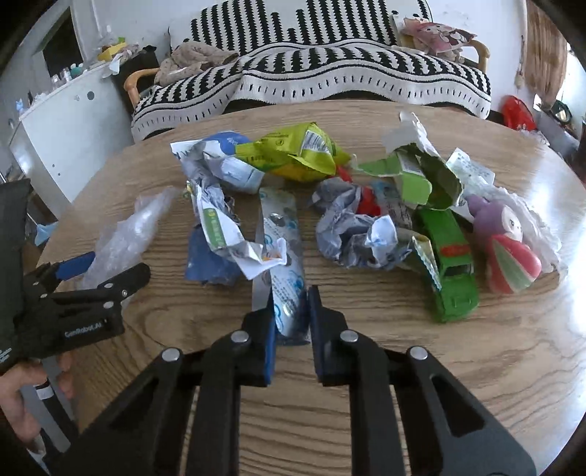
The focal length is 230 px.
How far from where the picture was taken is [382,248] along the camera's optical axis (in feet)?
0.384

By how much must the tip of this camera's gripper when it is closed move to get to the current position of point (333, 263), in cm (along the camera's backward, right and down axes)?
(-1.8, 2.5, -2.1)

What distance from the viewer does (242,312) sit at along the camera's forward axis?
135 mm

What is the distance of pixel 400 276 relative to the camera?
0.434ft

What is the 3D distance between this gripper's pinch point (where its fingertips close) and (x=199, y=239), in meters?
0.071

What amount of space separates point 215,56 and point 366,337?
1231 mm

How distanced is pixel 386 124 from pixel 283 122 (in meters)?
0.146

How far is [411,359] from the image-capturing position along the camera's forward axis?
0.062m

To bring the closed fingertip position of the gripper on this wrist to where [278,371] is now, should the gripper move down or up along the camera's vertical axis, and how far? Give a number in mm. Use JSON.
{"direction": "down", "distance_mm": 37}

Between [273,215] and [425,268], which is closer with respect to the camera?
[425,268]

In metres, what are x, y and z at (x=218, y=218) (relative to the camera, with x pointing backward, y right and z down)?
(-0.123, -0.043, -0.012)

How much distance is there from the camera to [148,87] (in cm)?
79.1

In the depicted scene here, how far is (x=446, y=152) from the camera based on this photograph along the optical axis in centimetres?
20.8

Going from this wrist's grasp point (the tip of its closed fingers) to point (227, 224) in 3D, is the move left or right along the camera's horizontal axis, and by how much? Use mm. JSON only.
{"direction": "left", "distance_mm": 38}

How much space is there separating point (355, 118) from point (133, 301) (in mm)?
337

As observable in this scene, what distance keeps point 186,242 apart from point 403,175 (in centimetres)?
17.5

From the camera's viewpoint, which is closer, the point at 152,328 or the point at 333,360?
the point at 333,360

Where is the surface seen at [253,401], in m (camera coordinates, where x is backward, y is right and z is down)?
(-0.100, -0.023, 0.090)

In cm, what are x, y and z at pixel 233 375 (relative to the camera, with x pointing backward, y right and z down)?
(-5.9, -1.9, 4.2)

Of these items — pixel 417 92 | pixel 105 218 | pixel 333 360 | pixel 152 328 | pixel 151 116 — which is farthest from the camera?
pixel 151 116

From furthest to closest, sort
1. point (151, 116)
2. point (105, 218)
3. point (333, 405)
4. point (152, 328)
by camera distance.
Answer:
point (151, 116) > point (105, 218) > point (152, 328) > point (333, 405)

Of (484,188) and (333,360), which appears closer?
(333,360)

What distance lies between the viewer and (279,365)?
0.112m

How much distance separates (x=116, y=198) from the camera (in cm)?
26.1

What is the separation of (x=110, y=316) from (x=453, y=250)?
0.670ft

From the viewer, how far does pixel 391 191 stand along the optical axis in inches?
5.45

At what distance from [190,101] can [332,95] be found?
54.7 cm
